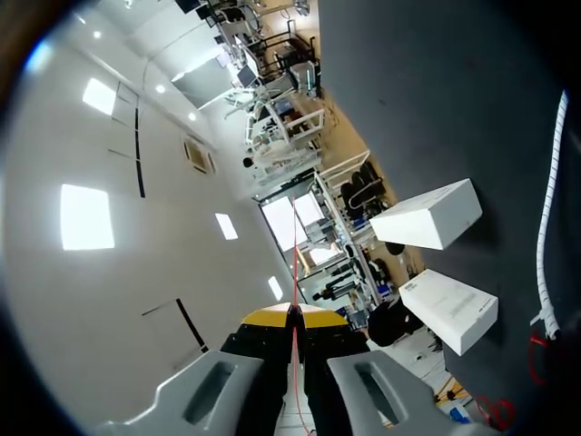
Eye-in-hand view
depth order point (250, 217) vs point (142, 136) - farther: point (250, 217)
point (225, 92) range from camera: 4.64 metres
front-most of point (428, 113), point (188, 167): point (428, 113)
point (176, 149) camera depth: 2.94 metres
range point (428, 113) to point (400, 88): 0.07 metres
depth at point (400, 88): 0.24 metres
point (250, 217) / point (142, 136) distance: 3.90 metres
